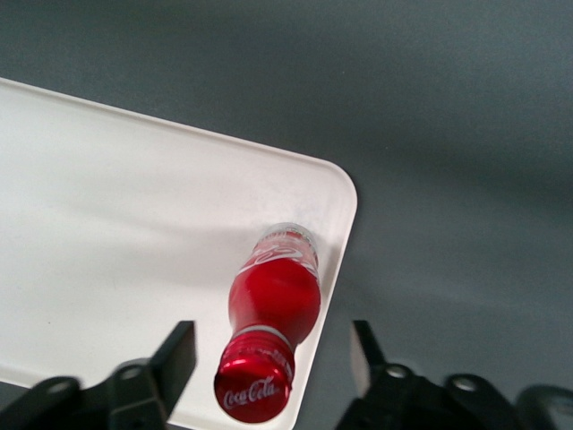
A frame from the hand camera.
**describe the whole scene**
A red Coca-Cola bottle is on a white tray, close to the tray's edge. The tray rests on a plain dark grey surface. Two black gripper fingers are open at the bottom of the view, on either side of the bottle.

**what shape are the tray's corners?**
The corner in view is rounded.

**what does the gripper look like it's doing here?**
Lining up to grasp, or just releasing, an item

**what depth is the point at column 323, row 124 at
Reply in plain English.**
28.5 cm.

